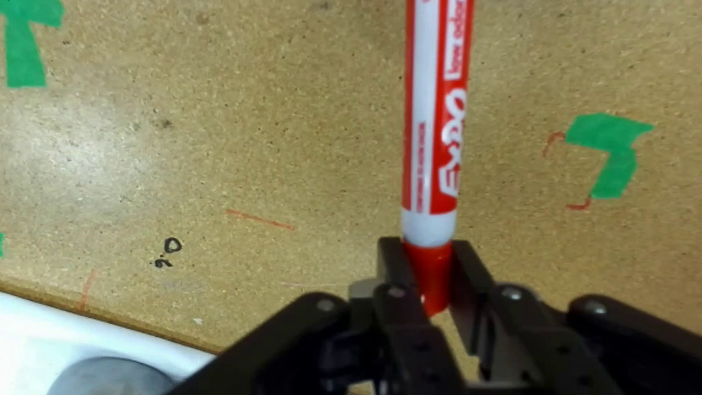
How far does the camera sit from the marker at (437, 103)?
It's 0.138m away.
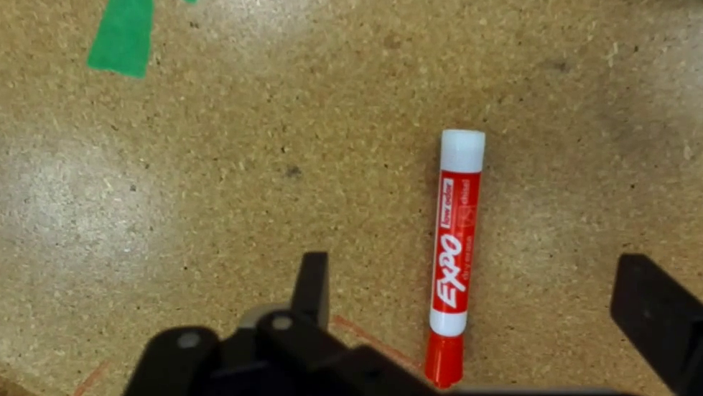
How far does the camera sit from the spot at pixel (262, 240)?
It's 0.246m away.
